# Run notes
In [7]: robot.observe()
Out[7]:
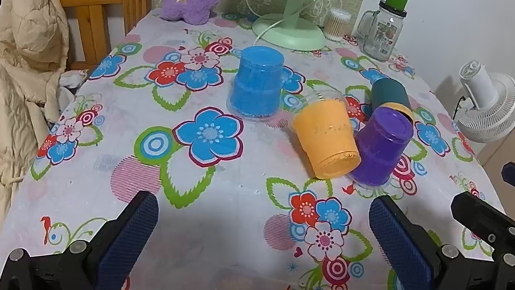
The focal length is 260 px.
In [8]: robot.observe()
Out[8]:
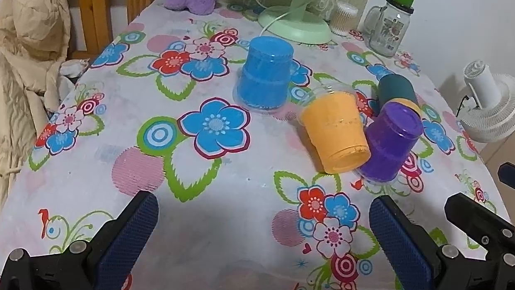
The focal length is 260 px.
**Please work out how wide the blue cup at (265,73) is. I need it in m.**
Around 0.060 m across.

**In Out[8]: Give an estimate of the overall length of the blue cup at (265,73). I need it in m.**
0.093 m or so.

